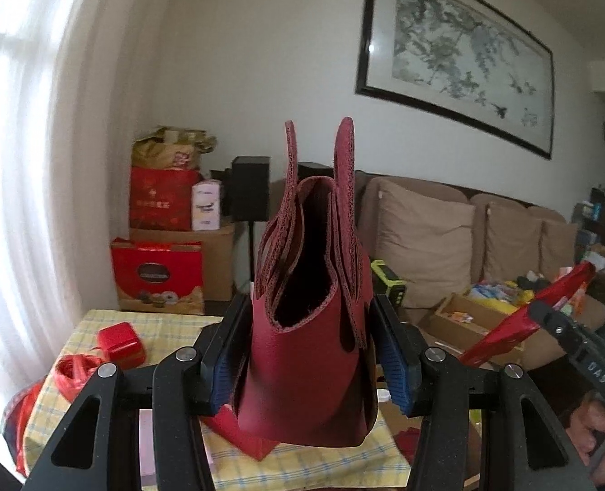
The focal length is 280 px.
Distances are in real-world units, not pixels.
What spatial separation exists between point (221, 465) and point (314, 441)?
31.4 centimetres

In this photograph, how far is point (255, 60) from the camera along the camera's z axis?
3.371 ft

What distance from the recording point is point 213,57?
3.216 feet

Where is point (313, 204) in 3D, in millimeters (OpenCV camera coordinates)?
(4, -16, 110)

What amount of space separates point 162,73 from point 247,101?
1.370 feet

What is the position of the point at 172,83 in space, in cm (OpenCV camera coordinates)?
(-57.3, -69.9, 98.4)

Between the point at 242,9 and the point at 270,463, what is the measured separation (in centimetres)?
150.6

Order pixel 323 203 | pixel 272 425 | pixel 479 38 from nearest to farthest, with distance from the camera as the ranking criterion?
1. pixel 272 425
2. pixel 323 203
3. pixel 479 38

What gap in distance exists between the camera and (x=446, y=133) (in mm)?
1297

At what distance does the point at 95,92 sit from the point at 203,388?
28.74 inches

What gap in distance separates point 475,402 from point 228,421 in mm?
357

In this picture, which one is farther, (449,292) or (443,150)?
(443,150)

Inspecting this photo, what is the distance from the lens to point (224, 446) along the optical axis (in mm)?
308

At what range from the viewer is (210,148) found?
95.2cm

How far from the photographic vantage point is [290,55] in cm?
105.1

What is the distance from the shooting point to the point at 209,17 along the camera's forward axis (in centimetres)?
89.5

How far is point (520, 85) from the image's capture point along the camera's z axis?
1.248 metres

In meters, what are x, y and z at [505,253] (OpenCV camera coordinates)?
(1.102, 0.059, 1.239)

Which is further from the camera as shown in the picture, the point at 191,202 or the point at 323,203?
the point at 191,202

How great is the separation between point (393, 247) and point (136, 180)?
0.977 metres

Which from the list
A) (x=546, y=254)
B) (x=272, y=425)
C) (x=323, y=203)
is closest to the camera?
(x=272, y=425)

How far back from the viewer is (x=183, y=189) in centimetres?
84.0

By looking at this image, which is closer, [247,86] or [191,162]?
[191,162]
